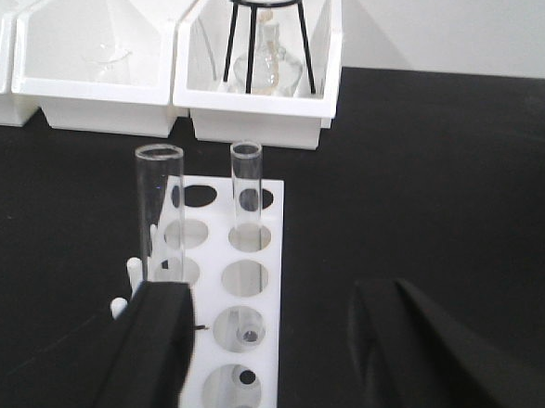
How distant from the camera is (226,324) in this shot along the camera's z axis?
0.208m

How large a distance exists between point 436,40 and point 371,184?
11.06 inches

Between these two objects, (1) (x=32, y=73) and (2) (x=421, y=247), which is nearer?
(2) (x=421, y=247)

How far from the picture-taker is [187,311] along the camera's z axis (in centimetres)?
10.7

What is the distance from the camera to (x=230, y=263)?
0.232m

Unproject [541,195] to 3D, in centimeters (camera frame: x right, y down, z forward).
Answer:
(24.8, -0.8, 43.0)

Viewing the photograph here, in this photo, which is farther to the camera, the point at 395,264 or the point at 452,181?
the point at 452,181

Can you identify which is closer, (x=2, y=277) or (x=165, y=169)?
(x=165, y=169)

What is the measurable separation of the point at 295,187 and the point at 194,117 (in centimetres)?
12.6

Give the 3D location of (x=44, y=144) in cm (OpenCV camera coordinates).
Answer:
(-23.2, -6.1, 46.8)

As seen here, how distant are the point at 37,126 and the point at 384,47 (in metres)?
0.435

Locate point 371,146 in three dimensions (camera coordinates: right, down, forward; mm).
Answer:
(104, -60, 483)

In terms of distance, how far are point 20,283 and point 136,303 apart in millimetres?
280

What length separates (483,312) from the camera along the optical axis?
1.084ft

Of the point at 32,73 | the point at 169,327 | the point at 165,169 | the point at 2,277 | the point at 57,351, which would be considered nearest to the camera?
the point at 169,327

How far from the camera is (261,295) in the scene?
21.7 cm

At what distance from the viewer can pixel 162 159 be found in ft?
0.557

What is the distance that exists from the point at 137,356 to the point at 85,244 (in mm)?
308

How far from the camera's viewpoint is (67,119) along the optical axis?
477mm

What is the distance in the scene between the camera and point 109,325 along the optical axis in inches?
12.32

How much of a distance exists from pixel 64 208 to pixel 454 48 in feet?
1.669

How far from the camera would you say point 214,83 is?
0.551 meters

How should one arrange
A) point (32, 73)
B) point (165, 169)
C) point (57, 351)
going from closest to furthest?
1. point (165, 169)
2. point (57, 351)
3. point (32, 73)
